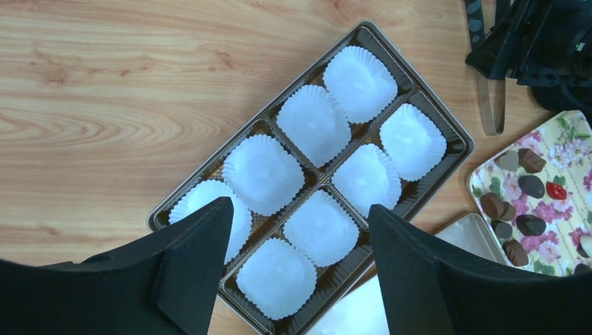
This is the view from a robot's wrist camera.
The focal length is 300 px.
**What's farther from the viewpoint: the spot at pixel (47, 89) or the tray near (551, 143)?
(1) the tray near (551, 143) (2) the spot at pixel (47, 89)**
1

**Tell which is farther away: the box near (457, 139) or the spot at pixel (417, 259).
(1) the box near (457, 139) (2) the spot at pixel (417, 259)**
1

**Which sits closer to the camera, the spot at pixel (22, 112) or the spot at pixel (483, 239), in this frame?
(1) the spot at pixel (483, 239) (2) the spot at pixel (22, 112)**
2

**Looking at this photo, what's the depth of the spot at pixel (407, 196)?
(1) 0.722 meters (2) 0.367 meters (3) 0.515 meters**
2

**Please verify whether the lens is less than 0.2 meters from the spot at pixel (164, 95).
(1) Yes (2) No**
2

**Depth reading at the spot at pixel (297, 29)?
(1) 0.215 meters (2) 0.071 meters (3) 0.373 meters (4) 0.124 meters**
3

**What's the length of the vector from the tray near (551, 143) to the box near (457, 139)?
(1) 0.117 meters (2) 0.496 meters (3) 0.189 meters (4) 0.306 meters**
3

